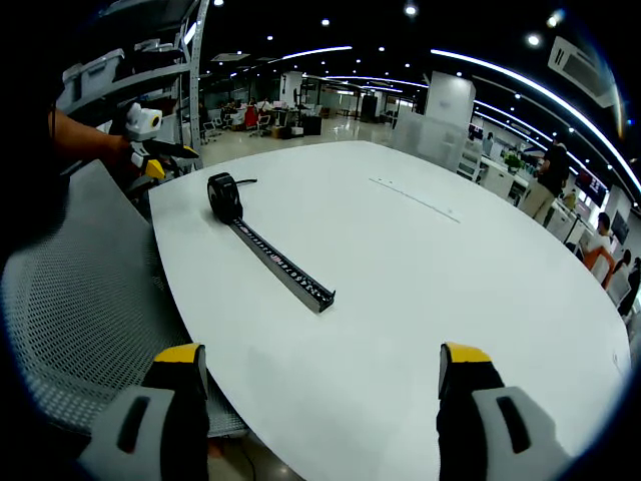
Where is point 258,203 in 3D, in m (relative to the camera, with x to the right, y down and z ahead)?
(-0.142, -0.097, 0.445)

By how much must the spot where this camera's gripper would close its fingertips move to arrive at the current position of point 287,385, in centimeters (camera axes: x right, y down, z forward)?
(-3.9, 7.4, 5.1)

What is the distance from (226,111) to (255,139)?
181.9 centimetres

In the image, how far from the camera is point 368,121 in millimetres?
5336

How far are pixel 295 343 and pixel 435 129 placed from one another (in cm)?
134.0

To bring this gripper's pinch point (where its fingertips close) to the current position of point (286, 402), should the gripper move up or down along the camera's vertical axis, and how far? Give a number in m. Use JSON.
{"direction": "down", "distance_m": 0.087}

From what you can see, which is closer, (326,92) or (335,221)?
(335,221)

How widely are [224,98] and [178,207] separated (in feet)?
21.329

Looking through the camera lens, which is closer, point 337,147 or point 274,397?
point 274,397

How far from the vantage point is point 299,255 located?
328 mm

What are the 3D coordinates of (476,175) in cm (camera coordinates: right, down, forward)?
(207.4, -98.0, 220.6)

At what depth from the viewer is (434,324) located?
0.800 ft

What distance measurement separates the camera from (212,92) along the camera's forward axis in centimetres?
427.6

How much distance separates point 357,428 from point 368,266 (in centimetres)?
23.0

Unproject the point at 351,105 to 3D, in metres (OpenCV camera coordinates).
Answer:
(0.806, -4.151, 5.143)

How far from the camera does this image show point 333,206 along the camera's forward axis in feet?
1.506

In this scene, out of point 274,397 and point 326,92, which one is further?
point 326,92

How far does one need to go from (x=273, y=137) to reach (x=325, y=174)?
4284mm

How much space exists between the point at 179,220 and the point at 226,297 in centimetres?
25.1

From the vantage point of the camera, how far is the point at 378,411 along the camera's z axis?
15.9cm

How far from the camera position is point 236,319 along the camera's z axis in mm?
229

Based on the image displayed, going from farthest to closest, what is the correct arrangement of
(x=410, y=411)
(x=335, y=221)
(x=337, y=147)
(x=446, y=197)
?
(x=337, y=147) > (x=446, y=197) > (x=335, y=221) > (x=410, y=411)

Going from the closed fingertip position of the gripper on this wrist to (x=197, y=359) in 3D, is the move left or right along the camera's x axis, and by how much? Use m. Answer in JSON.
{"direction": "left", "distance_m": 0.067}

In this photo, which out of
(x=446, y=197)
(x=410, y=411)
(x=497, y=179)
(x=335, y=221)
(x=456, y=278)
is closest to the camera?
(x=410, y=411)

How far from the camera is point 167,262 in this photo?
283mm

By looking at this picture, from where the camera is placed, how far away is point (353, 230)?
39.3 centimetres

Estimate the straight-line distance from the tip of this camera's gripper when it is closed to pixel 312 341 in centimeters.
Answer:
10.4
